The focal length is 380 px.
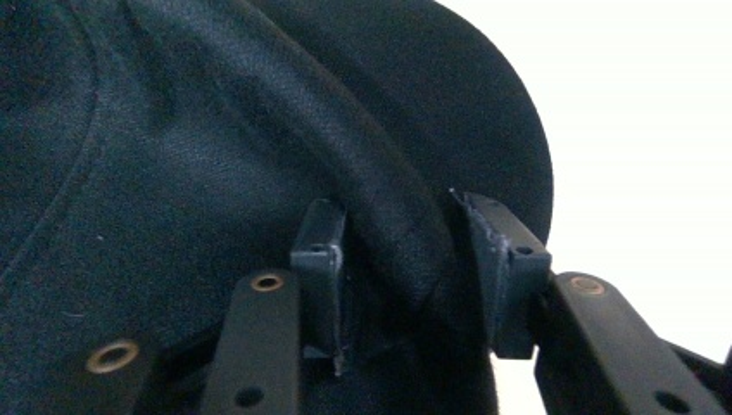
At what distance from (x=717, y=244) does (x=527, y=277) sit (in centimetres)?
13.9

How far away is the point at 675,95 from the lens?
0.150 metres

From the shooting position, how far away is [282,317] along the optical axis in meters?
0.064

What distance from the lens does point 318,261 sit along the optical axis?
2.98 inches

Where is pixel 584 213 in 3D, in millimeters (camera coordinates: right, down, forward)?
(89, 3, 151)

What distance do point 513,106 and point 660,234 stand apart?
8.8cm

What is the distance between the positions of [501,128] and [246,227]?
0.311ft

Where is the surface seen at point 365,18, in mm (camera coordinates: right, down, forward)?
(0, -63, 125)

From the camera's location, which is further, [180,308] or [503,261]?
[180,308]

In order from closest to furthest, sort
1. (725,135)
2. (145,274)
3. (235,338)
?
1. (235,338)
2. (145,274)
3. (725,135)

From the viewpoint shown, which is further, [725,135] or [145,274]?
[725,135]

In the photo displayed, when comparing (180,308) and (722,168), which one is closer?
(180,308)

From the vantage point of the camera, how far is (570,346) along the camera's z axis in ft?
0.211

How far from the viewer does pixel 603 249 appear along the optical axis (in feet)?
0.503

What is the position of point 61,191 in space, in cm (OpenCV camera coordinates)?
(-9.9, -0.5, 12.1)

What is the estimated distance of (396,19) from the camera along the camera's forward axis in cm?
12.6

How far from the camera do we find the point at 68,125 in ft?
0.399

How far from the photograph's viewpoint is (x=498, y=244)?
82mm

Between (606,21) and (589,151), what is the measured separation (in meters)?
0.050

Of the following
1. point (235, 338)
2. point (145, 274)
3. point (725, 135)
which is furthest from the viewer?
point (725, 135)

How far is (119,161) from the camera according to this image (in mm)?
123

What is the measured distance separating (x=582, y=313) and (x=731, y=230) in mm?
145

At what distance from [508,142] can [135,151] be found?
127mm
